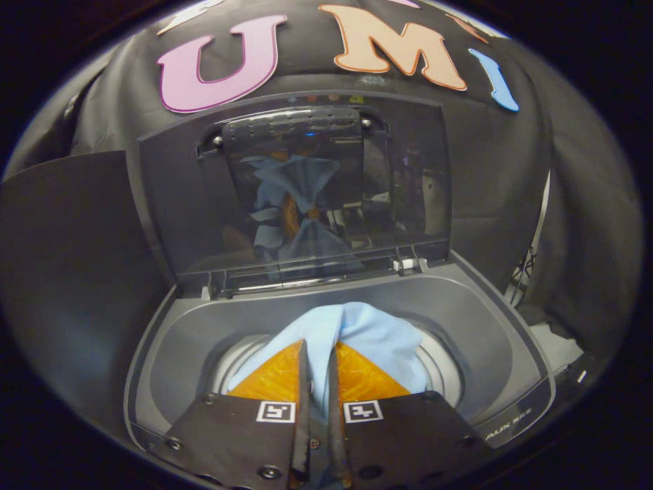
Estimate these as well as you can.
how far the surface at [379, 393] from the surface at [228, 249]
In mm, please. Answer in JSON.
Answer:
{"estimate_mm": 224}
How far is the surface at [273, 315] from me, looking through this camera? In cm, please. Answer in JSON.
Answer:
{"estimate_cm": 25.2}
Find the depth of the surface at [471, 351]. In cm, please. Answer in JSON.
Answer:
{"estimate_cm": 17.1}
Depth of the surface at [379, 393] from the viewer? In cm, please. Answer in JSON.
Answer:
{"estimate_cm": 7.1}
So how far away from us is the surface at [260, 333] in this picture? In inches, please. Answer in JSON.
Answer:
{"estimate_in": 10.1}
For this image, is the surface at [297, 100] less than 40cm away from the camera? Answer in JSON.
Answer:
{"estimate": true}
